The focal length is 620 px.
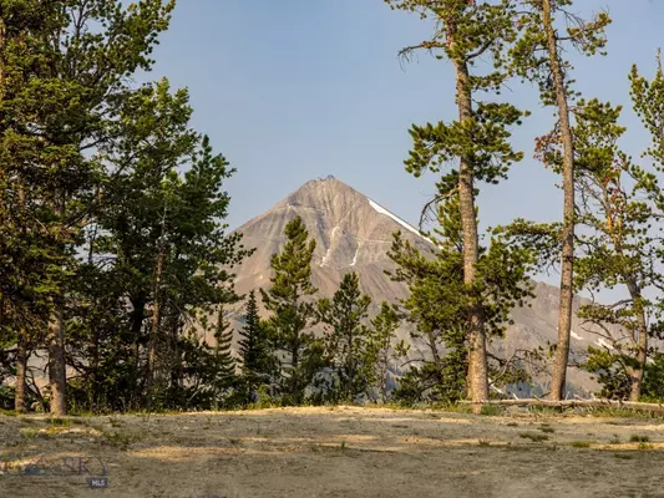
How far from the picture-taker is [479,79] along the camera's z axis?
2050cm

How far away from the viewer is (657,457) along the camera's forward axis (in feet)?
31.4

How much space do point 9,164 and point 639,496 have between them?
708 inches

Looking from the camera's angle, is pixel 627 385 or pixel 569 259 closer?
pixel 569 259

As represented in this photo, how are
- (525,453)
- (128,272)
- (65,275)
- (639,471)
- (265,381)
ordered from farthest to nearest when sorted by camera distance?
(265,381)
(128,272)
(65,275)
(525,453)
(639,471)

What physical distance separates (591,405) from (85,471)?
50.2ft

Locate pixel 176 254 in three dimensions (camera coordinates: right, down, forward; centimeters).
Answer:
(-775, 28, 3109)

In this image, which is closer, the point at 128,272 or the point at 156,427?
the point at 156,427

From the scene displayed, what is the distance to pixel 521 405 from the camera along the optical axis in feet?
64.3

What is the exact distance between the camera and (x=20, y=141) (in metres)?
17.9

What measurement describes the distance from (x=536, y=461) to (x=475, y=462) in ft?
3.15

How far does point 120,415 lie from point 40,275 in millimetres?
7644

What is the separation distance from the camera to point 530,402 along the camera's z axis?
19.3 meters

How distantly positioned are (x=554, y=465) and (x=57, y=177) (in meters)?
16.5

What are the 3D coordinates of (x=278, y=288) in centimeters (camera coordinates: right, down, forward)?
(-443, 326, 5159)

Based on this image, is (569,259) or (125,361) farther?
(125,361)

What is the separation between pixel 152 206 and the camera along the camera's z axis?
2285 centimetres

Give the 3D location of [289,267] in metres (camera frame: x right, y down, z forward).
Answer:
(-3.52, 1.51, 51.76)

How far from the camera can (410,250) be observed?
29.9 metres

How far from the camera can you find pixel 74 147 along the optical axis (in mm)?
18352

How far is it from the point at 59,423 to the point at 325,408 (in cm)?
723

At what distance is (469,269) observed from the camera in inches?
800

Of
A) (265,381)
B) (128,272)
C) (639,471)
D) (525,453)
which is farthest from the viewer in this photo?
(265,381)
